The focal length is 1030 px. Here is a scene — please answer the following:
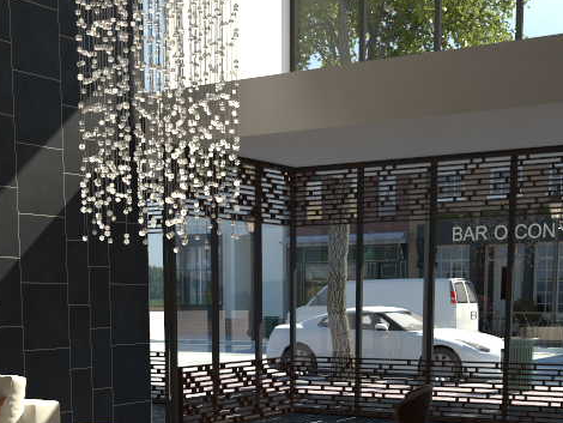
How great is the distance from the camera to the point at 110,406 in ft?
30.9

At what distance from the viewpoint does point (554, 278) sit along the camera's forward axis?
10624 millimetres

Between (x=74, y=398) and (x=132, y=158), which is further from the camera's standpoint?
(x=132, y=158)

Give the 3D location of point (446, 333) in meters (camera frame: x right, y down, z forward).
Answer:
(1.77, 1.29, 11.17)

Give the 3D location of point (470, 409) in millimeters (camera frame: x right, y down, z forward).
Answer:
(2025, 2073, 10951)

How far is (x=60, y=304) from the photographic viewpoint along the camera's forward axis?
8960mm

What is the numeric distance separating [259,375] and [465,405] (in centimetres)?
227

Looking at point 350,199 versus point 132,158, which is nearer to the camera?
point 132,158

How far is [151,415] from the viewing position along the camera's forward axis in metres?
9.90

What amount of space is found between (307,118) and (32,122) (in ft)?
7.77

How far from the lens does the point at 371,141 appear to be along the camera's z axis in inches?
406

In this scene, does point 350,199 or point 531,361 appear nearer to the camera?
point 531,361

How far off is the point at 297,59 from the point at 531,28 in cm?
267

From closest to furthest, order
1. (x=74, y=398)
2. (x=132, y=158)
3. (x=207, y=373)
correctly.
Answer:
(x=74, y=398) → (x=132, y=158) → (x=207, y=373)

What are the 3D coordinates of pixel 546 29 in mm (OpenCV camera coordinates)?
(2578, -1699, 10907)

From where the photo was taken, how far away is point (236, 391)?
434 inches

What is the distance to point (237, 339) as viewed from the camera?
36.9ft

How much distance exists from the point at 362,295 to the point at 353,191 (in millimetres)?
1145

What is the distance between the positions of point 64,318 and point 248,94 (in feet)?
8.70

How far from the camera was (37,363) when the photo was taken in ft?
28.4

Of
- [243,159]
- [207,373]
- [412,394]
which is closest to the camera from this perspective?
[412,394]

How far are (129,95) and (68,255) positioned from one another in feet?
5.60

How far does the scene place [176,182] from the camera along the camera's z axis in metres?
10.3
